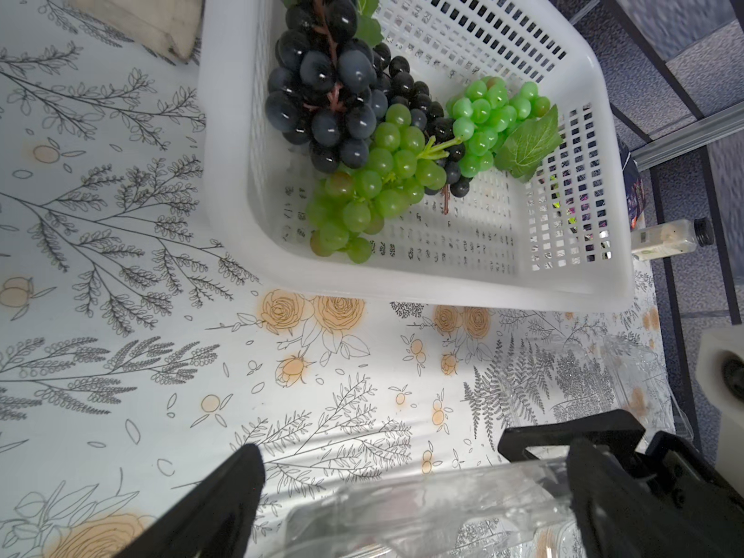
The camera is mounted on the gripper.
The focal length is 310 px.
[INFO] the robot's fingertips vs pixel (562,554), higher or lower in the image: higher
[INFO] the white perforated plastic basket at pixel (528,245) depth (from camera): 14.2 in
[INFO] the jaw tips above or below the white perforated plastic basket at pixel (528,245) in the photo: below
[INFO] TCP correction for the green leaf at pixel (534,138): 4.9 in to the right, 2.4 in up
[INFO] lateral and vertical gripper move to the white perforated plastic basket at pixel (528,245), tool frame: 5.3 in to the right, 1.7 in down
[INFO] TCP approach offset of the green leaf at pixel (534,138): 10.9 in
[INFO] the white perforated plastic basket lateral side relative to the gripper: right
